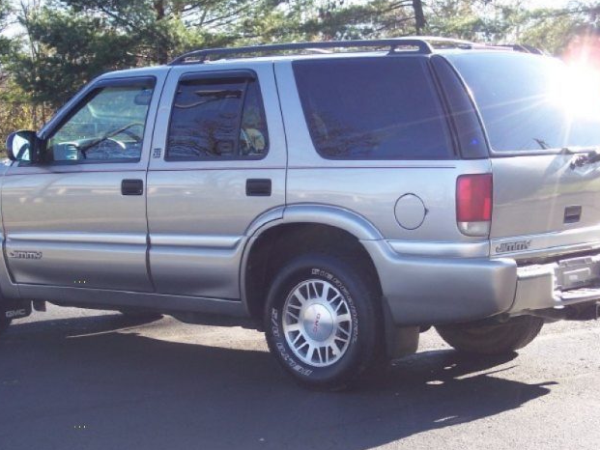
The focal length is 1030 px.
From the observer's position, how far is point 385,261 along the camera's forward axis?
5.83 metres

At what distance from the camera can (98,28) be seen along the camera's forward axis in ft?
112

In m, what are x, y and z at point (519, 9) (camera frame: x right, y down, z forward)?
(6.87, -6.77, 32.47)

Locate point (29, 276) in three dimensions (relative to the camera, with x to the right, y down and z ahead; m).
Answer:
(-2.00, 0.38, 7.51)

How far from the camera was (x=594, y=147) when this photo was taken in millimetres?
6400

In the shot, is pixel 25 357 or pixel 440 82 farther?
pixel 25 357

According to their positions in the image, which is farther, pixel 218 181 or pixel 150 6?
pixel 150 6

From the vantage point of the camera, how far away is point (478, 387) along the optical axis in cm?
636

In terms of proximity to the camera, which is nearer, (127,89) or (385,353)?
(385,353)

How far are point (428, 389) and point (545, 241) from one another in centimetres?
117

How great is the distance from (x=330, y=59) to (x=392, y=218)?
3.76ft

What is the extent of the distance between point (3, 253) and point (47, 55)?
97.2ft

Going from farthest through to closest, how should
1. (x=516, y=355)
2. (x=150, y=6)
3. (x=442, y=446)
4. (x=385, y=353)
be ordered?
(x=150, y=6), (x=516, y=355), (x=385, y=353), (x=442, y=446)

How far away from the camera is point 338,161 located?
6072 mm

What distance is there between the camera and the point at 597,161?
20.8 ft

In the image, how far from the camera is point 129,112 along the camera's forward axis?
713 cm

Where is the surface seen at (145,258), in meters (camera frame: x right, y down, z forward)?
(-1.03, 0.22, 6.82)

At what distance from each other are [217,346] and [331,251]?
1918 millimetres

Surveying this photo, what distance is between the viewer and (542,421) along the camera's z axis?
5575 millimetres

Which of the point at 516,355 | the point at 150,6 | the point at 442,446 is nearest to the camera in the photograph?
the point at 442,446

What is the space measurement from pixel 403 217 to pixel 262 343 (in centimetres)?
248

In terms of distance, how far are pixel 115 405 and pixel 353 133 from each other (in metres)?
2.14

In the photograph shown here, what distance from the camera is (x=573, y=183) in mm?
6162
